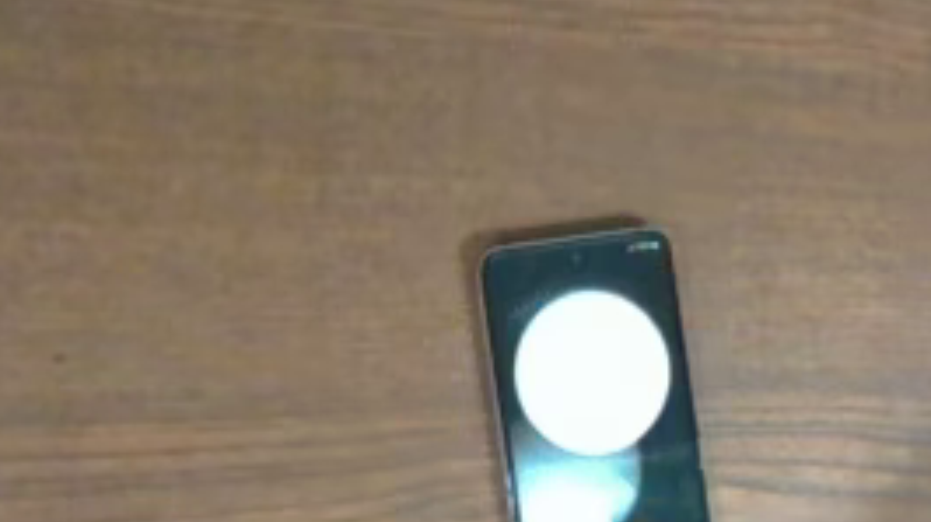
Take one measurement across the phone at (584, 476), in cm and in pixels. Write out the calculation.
True span ≈ 6.8 cm
Endpoints: (510, 487), (697, 461)
Span in the image = √((697 - 510)² + (487 - 461)²) = 189 px
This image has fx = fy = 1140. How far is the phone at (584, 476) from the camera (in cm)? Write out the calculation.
Depth = focal length · true span / span in the image = 1140 · 6.8 / 189 = 41.0 cm
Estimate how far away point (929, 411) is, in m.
0.44
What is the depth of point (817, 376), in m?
0.43
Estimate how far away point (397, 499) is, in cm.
38.7
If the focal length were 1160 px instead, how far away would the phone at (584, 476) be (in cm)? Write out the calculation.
Depth = focal length · true span / span in the image = 1160 · 6.8 / 189 = 41.7 cm
